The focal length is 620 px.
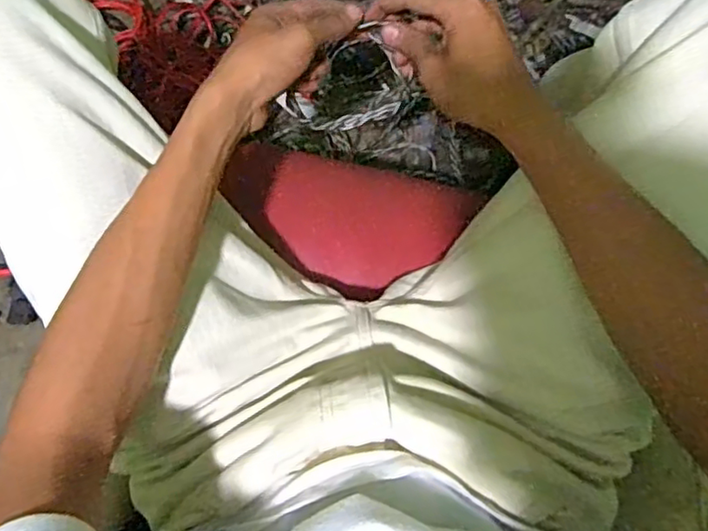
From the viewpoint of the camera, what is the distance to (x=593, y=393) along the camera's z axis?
45.4 cm

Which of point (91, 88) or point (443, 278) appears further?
point (443, 278)

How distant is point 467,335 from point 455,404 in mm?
63

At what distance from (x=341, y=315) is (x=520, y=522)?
0.17 m

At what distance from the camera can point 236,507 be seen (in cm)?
37.6

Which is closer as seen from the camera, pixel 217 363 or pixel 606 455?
pixel 217 363

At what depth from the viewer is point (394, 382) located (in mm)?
394

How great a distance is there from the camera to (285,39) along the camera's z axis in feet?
1.29

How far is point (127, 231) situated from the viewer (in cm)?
34.6

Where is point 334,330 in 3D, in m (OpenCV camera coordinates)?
(-0.018, 0.047, 0.468)

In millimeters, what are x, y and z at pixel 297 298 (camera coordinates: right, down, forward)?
(-47, 25, 484)

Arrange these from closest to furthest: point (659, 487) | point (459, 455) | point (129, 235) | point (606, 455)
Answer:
point (129, 235) → point (459, 455) → point (606, 455) → point (659, 487)

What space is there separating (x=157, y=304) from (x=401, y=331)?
19.3 cm

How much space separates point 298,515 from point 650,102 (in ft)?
1.09

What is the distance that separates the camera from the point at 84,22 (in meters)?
0.38

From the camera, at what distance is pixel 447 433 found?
38.5cm

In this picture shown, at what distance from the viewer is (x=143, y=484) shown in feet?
1.44

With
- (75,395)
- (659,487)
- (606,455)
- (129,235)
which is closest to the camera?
(75,395)

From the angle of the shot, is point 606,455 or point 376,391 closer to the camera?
point 376,391

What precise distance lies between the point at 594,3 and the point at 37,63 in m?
0.82

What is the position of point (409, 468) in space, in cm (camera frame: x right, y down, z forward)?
(2.8, 11.6, 37.9)

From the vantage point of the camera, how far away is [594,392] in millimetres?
453
